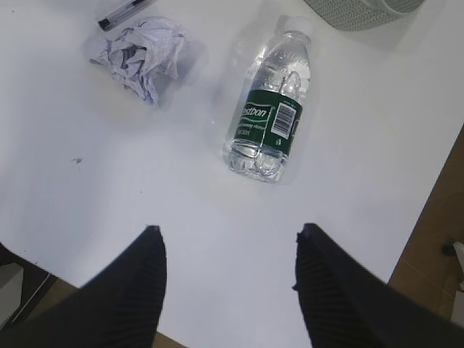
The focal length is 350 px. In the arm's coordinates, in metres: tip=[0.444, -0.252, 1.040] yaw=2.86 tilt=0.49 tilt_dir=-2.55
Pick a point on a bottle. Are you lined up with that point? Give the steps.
Bottle: pixel (259, 146)
Where the gripper would land: (144, 171)
Offset right in the image ≈ 0.104 m
Offset up in the image ≈ 0.025 m
Image right, in the arm's axes = (cos(yaw), sin(yaw)) = (cos(2.86), sin(2.86)) = (-0.961, 0.278)
Image up, in the arm's axes = (-sin(yaw), cos(yaw)) = (-0.278, -0.961)
Move = offset right · image right + offset up · image up = 0.104 · (-0.961, 0.278) + 0.025 · (-0.278, -0.961) = (-0.107, 0.005) m
Target = tip + move = (0.444, -0.252) + (-0.107, 0.005) = (0.337, -0.247) m
Length of the move = √((-0.107)² + 0.005²) = 0.107 m
Lined up (within 0.02 m)? 0.107 ≥ 0.02, so no
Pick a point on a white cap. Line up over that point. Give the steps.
White cap: pixel (300, 25)
Where the gripper would land: (144, 171)
Offset right in the image ≈ 0.162 m
Offset up in the image ≈ 0.153 m
Image right, in the arm's axes = (cos(yaw), sin(yaw)) = (cos(2.86), sin(2.86)) = (-0.961, 0.278)
Image up, in the arm's axes = (-sin(yaw), cos(yaw)) = (-0.278, -0.961)
Move = offset right · image right + offset up · image up = 0.162 · (-0.961, 0.278) + 0.153 · (-0.278, -0.961) = (-0.198, -0.102) m
Target = tip + move = (0.444, -0.252) + (-0.198, -0.102) = (0.246, -0.354) m
Length of the move = √((-0.198)² + (-0.102)²) = 0.223 m
Lined up before moving (within 0.02 m)? 0.223 ≥ 0.02, so no
